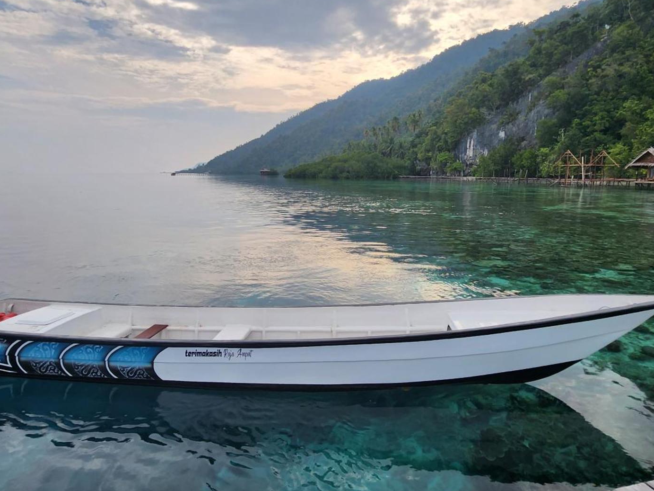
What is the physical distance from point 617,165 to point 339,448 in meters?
84.0

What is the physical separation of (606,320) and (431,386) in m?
2.96

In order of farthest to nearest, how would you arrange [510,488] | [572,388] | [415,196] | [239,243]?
[415,196] > [239,243] > [572,388] > [510,488]

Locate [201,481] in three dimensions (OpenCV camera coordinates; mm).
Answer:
(-1733, 3230, 5634)

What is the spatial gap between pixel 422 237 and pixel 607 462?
64.7 feet

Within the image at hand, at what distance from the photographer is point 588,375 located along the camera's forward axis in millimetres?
8330

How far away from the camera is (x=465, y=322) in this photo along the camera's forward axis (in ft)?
25.5

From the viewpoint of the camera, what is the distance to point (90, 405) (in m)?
7.48

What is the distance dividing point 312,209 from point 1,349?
37.4 meters

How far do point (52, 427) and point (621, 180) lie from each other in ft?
270

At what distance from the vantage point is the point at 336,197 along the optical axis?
6120 cm

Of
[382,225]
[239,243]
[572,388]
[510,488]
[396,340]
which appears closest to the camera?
[510,488]

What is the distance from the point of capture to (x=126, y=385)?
7.69 m

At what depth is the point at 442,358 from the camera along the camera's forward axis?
22.2 ft

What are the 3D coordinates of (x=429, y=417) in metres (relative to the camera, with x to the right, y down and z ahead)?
(1.72, 2.91, 6.99)

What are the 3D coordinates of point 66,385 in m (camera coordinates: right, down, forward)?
(-5.22, 2.79, 8.13)

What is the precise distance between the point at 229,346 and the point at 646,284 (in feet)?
47.6

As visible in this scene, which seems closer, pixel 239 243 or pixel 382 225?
pixel 239 243

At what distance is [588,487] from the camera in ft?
17.9

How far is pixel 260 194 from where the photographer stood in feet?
243

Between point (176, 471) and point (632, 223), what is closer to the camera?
point (176, 471)

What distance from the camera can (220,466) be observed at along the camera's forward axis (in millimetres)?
5934

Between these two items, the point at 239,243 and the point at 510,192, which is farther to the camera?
the point at 510,192
